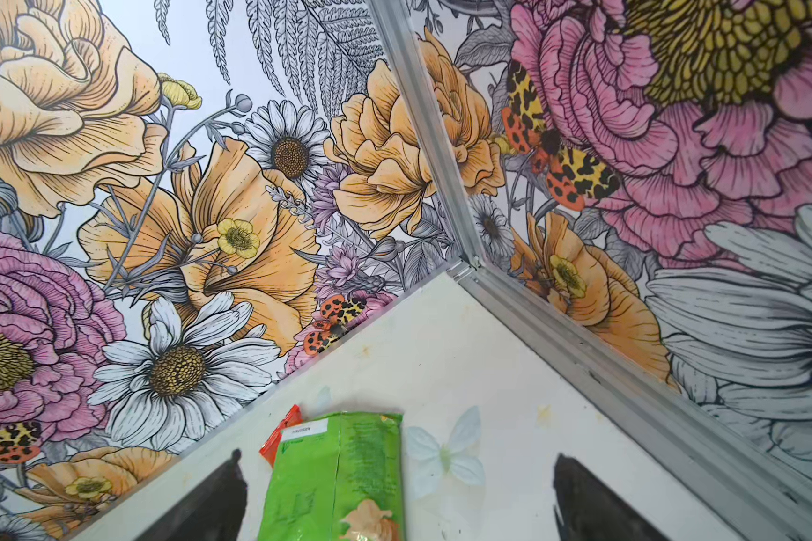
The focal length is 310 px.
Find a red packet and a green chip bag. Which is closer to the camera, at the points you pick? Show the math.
Red packet: at (290, 416), depth ≈ 51.1 cm
Green chip bag: at (334, 508), depth ≈ 34.0 cm
Comparison: 34.0 < 51.1
Answer: green chip bag
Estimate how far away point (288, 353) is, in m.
0.625
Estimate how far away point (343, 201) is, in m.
0.532
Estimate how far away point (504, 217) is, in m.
0.494
